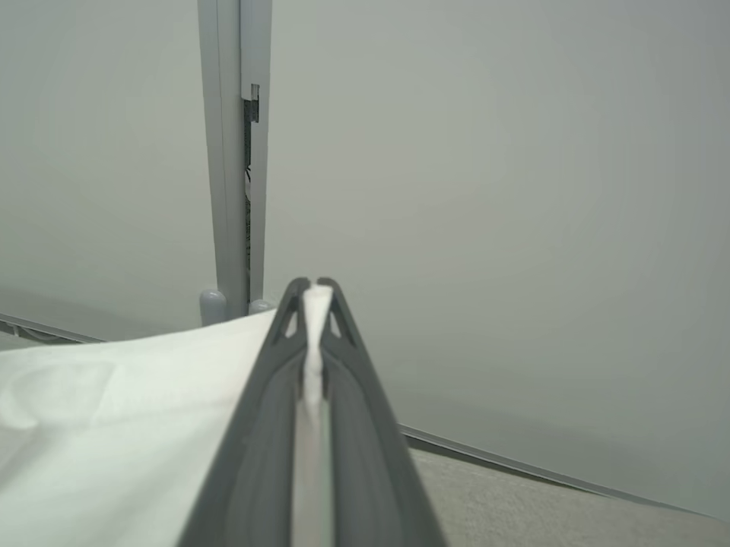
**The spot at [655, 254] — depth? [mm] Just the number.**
366

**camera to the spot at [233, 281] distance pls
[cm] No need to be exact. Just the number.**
46

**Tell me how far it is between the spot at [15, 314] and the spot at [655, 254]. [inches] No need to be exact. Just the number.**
34

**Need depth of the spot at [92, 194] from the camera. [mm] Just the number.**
404

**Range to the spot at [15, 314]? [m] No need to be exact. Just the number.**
0.54

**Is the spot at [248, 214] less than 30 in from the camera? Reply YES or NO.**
YES

